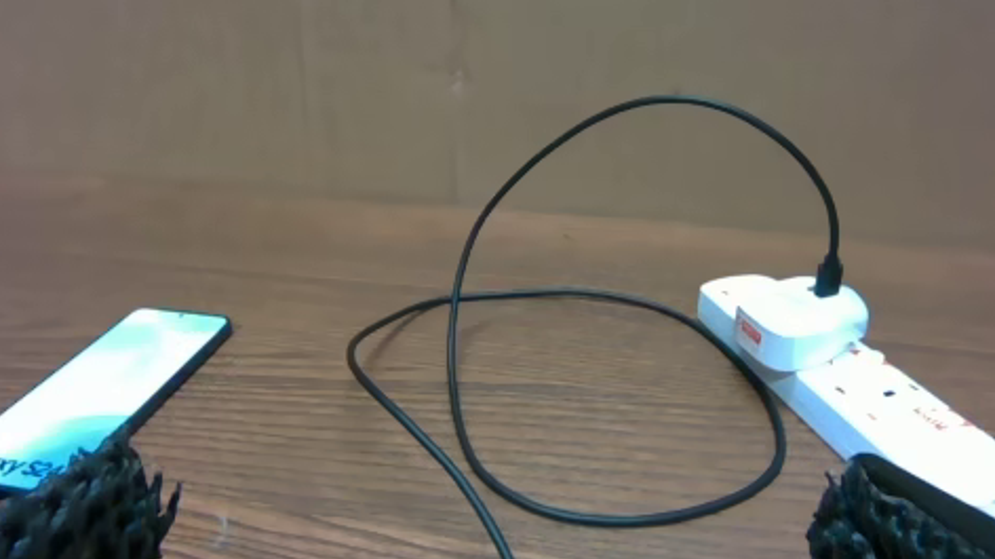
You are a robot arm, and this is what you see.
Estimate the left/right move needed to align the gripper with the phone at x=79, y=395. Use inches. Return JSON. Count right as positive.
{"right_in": -9.6}
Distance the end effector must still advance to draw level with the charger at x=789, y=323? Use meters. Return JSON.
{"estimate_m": 0.249}
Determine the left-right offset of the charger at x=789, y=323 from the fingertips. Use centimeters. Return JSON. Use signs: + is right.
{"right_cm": 15.3}
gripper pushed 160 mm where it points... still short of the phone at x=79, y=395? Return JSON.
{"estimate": true}
